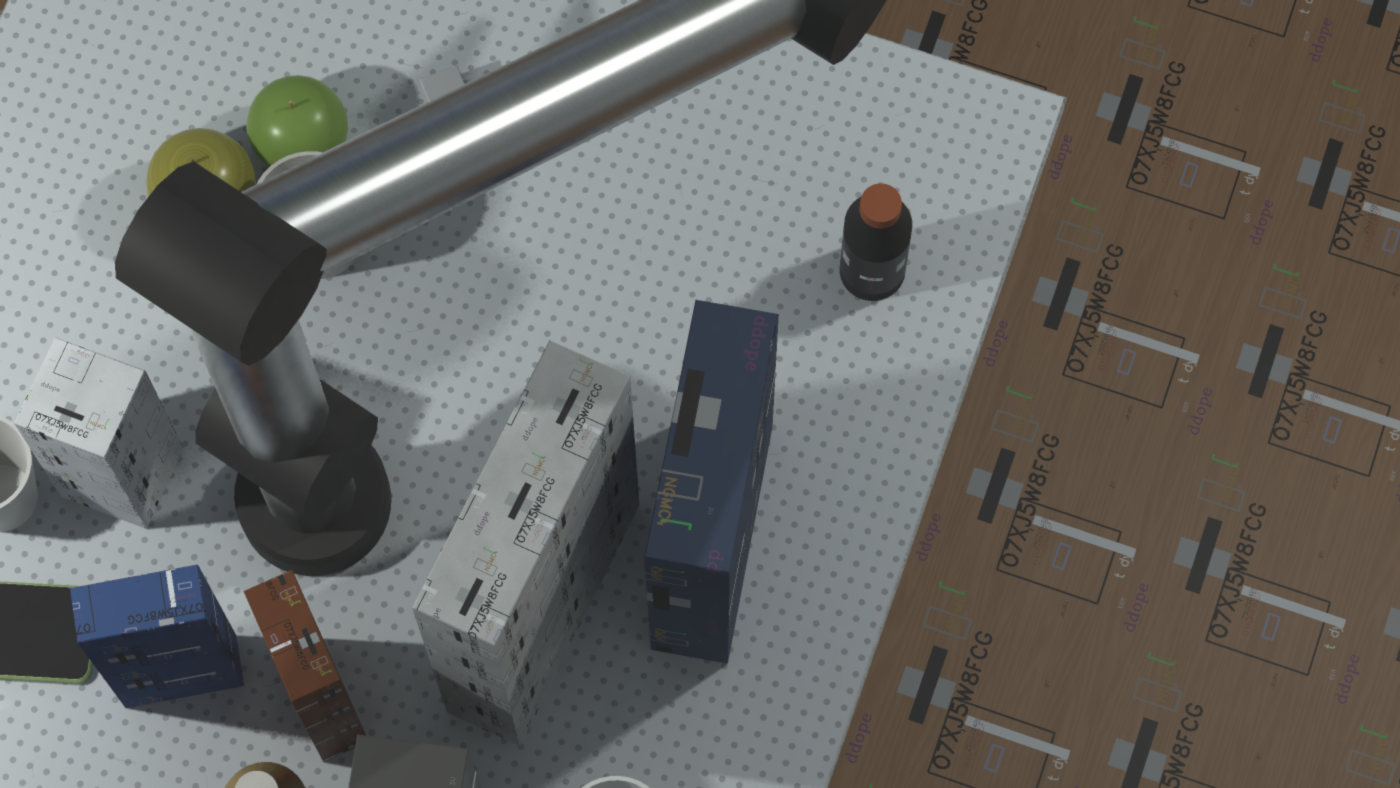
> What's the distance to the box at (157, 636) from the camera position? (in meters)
about 2.29 m
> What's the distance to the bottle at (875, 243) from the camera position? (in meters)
about 2.45 m
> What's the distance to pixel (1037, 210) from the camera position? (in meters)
about 3.38 m
